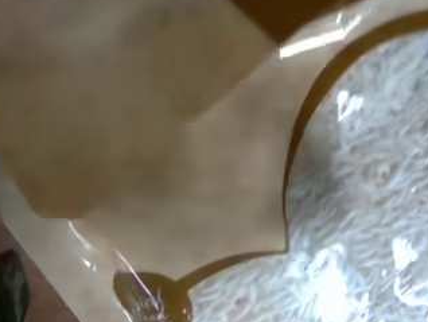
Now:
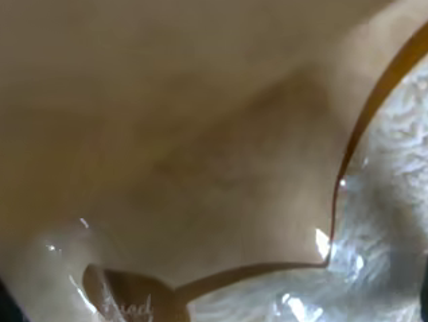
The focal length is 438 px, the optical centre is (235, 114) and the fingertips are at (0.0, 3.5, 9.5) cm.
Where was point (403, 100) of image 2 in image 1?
[323, 122]
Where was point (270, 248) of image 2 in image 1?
[241, 242]
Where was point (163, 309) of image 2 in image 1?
[170, 298]
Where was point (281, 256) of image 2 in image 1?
[251, 247]
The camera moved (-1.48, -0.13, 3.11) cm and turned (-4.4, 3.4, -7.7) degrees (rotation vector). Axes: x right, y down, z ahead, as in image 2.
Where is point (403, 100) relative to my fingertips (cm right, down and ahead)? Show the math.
Same point in image 1: (323, 122)
Lens distortion: small
With the camera's turn undone = (323, 122) rotated by (4.4, -3.4, 7.7) degrees = (297, 98)
Disparity in x = 297 - 403 = -106 px
Pixels from centre = 297 - 235 = 62 px
Depth = (focal length × move right - pixels from centre × move ahead) / disparity = (438 × (-1.48) - 62 × 3.11) / (-106) = (-648.24 - 192.82) / (-106) = -841.06 / (-106) = 7.9 cm
Right of the camera = (x - centre x) × depth / focal length = (403 - 235) × 7.9 / 438 = 3.0 cm
Down from the camera = (y - centre y) × depth / focal length = (100 - 114) × 7.9 / 438 = -0.3 cm
From the fingertips = (right, down, depth) - fingertips = (3.0, -0.3, 7.9) - (0.0, 3.5, 9.5) = (3.0, -3.8, -1.6) cm
Is that point where the fingertips would close? no
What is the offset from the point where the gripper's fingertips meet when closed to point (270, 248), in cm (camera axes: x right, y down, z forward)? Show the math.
Same point in image 1: (241, 242)
Lens distortion: small
With the camera's turn undone = (241, 242) rotated by (4.4, -3.4, 7.7) degrees = (201, 204)
Disparity in x = 201 - 270 = -69 px
Pixels from centre = 201 - 235 = -34 px
Depth = (focal length × move right - pixels from centre × move ahead) / disparity = (438 × (-1.48) - (-34) × 3.11) / (-69) = (-648.24 - (-105.74)) / (-69) = -542.5 / (-69) = 7.9 cm
Right of the camera = (x - centre x) × depth / focal length = (270 - 235) × 7.9 / 438 = 0.6 cm
Down from the camera = (y - centre y) × depth / focal length = (248 - 114) × 7.9 / 438 = 2.4 cm
From the fingertips = (right, down, depth) - fingertips = (0.6, 2.4, 7.9) - (0.0, 3.5, 9.5) = (0.6, -1.1, -1.6) cm
Is that point where the fingertips would close? maybe
